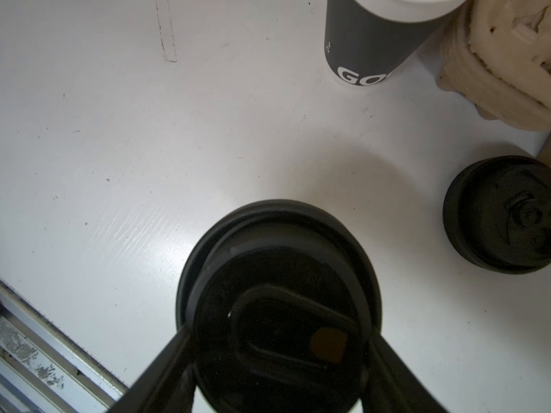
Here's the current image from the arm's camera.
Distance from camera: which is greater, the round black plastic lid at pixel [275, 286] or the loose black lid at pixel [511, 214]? The loose black lid lies farther out.
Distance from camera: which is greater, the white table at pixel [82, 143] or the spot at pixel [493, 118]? The white table at pixel [82, 143] lies farther out.
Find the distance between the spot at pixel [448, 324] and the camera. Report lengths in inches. It's roughly 7.9 inches from the lens.
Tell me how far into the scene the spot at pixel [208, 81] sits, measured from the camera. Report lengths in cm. I'd estimate 21.4 centimeters.
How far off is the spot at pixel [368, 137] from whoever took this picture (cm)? Estimated at 20.4 centimeters.
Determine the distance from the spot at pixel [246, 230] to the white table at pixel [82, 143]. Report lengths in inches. 8.9 inches or so.
